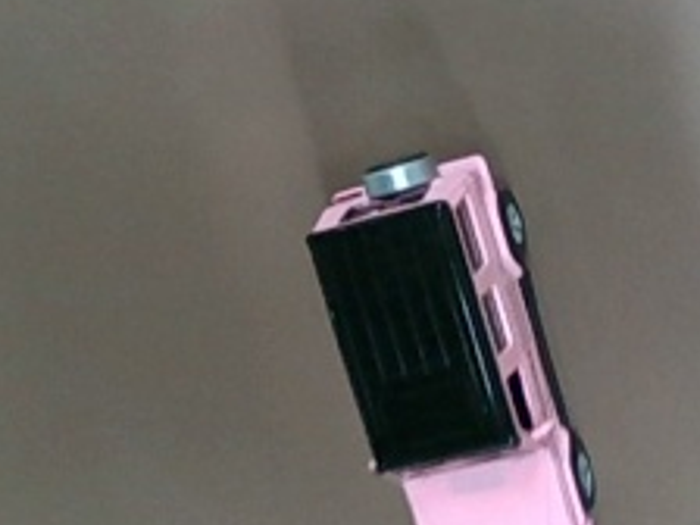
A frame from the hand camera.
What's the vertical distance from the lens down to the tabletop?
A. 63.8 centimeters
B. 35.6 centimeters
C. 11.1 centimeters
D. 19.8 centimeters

B

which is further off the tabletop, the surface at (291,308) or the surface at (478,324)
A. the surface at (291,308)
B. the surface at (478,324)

B

